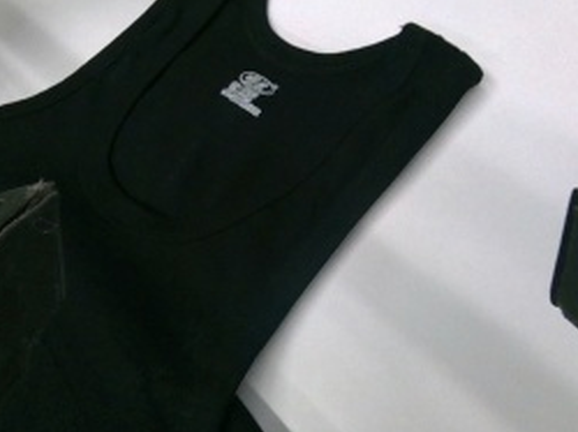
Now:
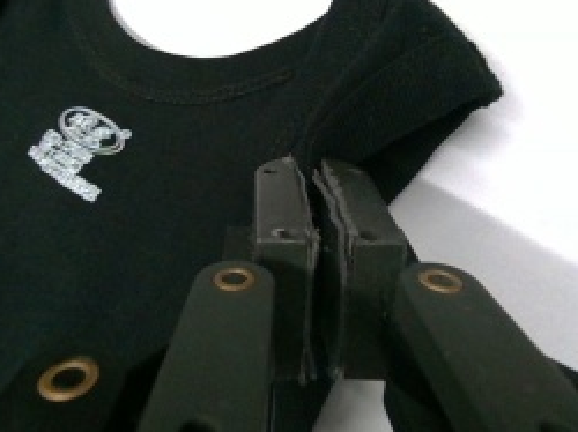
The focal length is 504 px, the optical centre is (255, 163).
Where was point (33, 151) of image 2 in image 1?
[225, 90]
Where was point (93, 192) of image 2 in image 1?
[257, 112]
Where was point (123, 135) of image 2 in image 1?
[274, 86]
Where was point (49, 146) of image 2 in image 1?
[234, 88]
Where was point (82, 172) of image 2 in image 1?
[252, 102]
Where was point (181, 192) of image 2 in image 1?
[305, 113]
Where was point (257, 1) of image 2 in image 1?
[351, 27]
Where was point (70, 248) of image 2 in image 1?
[245, 135]
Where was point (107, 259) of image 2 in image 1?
[265, 141]
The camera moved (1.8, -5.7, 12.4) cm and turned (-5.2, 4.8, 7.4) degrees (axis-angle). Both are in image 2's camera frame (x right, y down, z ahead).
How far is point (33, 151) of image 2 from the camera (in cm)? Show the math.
In image 1: (225, 90)
Lens distortion: small
Without the rotation = (225, 90) rotated by (5.2, -4.8, -7.4) degrees = (169, 49)
Disparity in x = 169 - 33 = 136 px
Pixels from centre = 169 - 255 = -86 px
Depth = (focal length · move right - pixels from centre · move ahead) / disparity = (504 · 1.8 - (-86) · 12.4) / 136 = (907.2 - (-1066.4)) / 136 = 1973.6 / 136 = 14.5 cm
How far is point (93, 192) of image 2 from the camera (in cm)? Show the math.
In image 1: (257, 112)
Lens distortion: small
Without the rotation = (257, 112) rotated by (5.2, -4.8, -7.4) degrees = (205, 68)
Disparity in y = 68 - 192 = -124 px
Pixels from centre = 68 - 163 = -95 px
Depth = (focal length · move down - pixels from centre · move ahead) / disparity = (504 · (-5.7) - (-95) · 12.4) / (-124) = (-2872.8 - (-1178)) / (-124) = -1694.8 / (-124) = 13.7 cm
